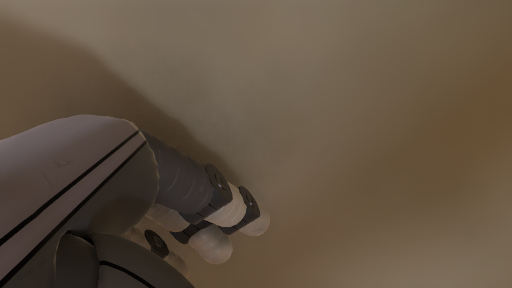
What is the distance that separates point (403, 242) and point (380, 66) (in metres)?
0.132

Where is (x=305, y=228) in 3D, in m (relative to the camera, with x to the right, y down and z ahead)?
(0.027, 0.047, 0.267)

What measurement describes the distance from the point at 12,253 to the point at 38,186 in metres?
0.016

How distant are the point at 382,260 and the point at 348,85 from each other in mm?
139

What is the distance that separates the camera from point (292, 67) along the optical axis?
0.199 m

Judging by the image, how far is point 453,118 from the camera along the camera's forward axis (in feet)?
0.774

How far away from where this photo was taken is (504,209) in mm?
293

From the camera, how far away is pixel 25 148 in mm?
85

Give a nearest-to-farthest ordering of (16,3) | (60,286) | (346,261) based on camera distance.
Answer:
1. (60,286)
2. (16,3)
3. (346,261)

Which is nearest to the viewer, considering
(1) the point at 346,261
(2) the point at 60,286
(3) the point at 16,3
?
(2) the point at 60,286

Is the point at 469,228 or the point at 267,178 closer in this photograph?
the point at 267,178

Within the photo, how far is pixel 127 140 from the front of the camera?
11.3 cm

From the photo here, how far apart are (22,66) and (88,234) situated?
11.8 centimetres

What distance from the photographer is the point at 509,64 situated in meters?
0.221

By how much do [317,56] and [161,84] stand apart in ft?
0.211

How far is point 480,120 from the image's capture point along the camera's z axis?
9.46 inches

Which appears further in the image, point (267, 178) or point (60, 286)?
point (267, 178)

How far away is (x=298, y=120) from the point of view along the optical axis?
0.217 meters

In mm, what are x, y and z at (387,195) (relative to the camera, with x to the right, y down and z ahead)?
(72, 28, 263)

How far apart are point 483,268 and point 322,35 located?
9.06 inches

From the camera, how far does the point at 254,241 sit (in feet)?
0.870

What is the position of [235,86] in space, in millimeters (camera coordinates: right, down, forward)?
(-8, -24, 200)
